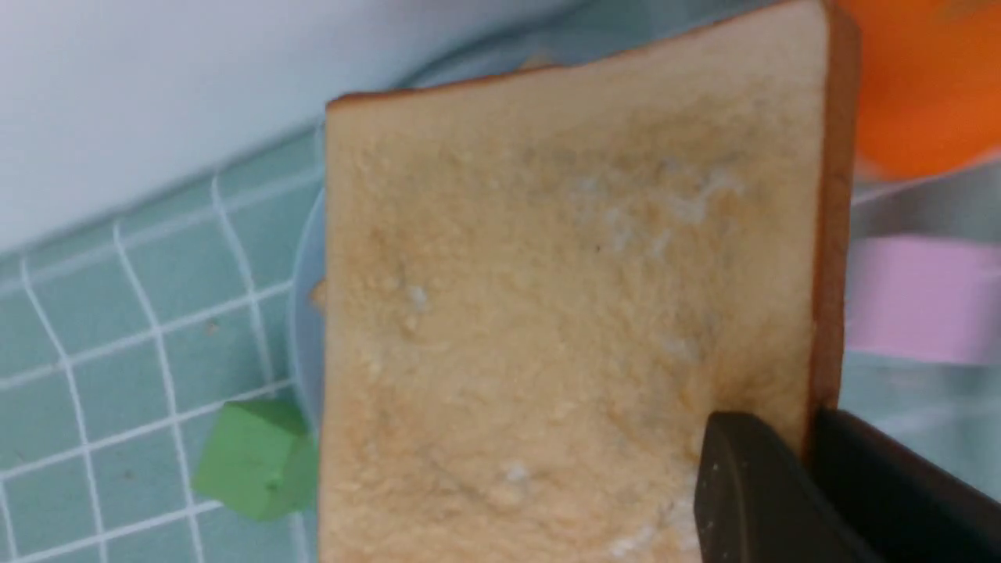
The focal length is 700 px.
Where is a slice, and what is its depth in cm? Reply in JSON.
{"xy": [562, 297], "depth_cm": 13.6}
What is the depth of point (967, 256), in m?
0.219
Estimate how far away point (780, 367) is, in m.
0.114
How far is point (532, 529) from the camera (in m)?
0.138
